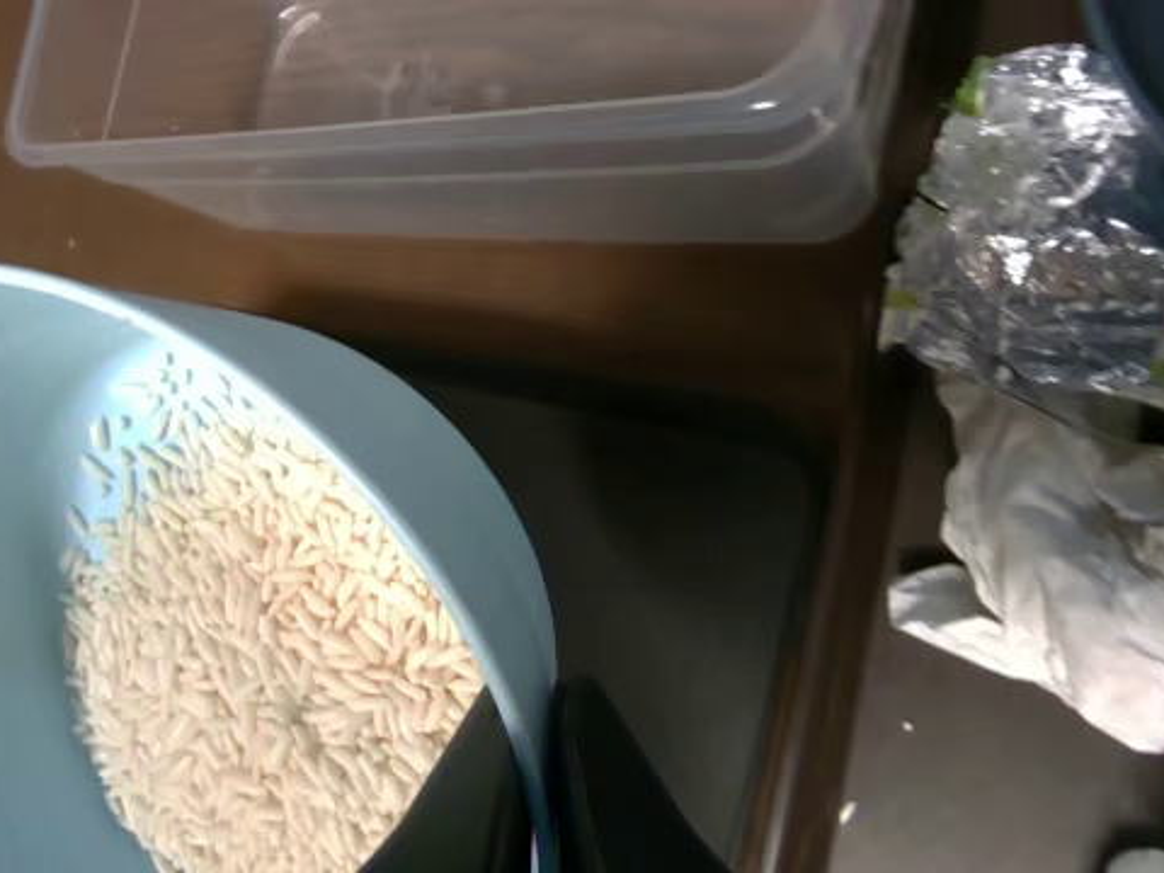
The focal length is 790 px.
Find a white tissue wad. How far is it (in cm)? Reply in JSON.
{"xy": [1107, 597], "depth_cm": 15.1}
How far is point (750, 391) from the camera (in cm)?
23.6
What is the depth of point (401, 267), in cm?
31.8
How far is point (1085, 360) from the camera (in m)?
0.17
